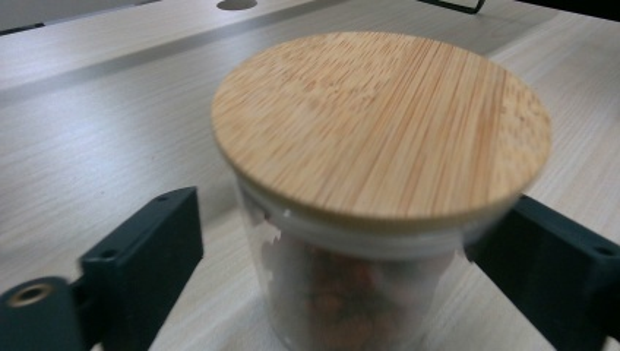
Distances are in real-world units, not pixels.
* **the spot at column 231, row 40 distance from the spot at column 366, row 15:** 7.9 in
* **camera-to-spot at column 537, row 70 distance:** 13.0 in
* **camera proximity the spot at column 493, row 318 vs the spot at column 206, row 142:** the spot at column 493, row 318
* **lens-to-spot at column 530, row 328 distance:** 5.6 in
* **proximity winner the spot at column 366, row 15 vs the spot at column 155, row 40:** the spot at column 155, row 40
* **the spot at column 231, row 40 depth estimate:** 15.4 in
